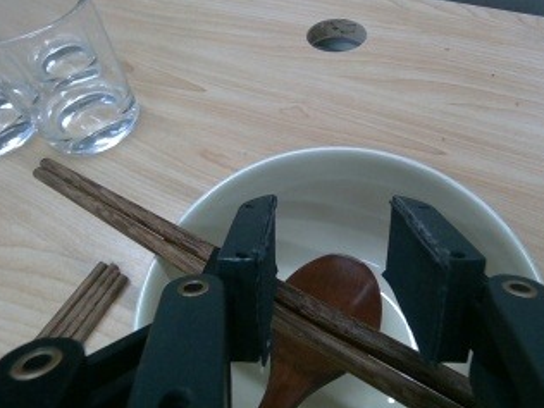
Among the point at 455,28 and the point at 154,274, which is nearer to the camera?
the point at 154,274

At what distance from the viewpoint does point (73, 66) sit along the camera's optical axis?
214 mm

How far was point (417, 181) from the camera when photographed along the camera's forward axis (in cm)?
13.4

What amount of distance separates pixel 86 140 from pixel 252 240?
213 millimetres

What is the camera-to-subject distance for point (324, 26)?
31.9 cm

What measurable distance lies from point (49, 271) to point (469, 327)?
0.21 m

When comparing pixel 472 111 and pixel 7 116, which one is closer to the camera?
pixel 472 111

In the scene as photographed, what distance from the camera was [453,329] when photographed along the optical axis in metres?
0.07

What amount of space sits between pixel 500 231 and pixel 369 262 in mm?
61

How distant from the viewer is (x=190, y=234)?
0.373 ft

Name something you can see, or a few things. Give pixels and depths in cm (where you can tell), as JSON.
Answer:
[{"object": "white bowl", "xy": [469, 210], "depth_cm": 12.3}, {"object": "wooden spoon", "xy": [333, 298]}]

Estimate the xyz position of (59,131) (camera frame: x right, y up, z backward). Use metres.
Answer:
(-0.132, 0.045, -0.243)

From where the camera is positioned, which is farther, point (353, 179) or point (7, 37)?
point (7, 37)

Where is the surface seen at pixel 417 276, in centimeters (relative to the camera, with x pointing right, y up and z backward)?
(3.2, -1.6, -8.1)

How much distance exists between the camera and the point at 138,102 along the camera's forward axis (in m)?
0.28

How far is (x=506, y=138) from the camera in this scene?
222 millimetres

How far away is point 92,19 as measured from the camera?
212 millimetres

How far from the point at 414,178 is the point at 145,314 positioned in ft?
0.33
